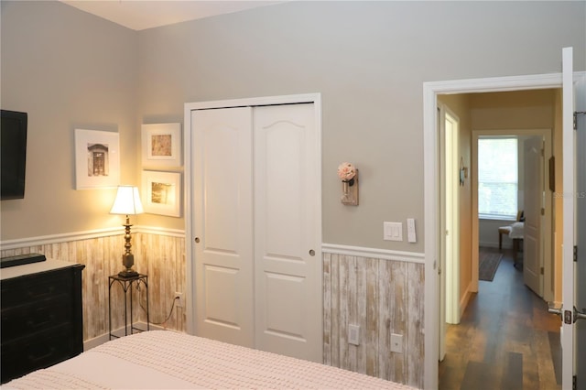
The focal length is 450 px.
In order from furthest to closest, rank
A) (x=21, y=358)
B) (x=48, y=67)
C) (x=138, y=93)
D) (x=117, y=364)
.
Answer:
(x=138, y=93)
(x=48, y=67)
(x=21, y=358)
(x=117, y=364)

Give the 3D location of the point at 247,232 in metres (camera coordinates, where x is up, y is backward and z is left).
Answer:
(-0.30, -3.62, 0.36)

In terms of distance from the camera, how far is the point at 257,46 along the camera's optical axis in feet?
11.5

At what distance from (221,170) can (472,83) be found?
2.00m

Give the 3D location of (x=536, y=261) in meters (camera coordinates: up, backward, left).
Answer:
(-0.83, -5.65, -3.02)

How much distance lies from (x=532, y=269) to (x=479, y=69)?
13.2ft

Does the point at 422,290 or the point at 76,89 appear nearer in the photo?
the point at 422,290

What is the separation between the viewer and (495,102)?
570 cm

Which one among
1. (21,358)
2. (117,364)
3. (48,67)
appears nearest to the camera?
(117,364)

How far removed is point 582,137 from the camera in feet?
7.44

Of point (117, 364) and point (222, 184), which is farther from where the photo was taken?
point (222, 184)

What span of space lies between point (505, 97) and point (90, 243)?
196 inches

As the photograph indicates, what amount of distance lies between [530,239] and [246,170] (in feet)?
14.0

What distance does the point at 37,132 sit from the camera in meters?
3.35

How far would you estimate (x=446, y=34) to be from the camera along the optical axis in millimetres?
2824

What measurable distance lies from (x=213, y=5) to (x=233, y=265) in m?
2.05

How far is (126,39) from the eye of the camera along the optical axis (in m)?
4.04

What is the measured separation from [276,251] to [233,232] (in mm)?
411

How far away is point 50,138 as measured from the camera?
11.3 ft

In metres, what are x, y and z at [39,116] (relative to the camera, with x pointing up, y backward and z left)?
(0.58, -3.37, 1.88)

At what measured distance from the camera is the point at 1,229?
10.3 ft

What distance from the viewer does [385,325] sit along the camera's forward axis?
309cm
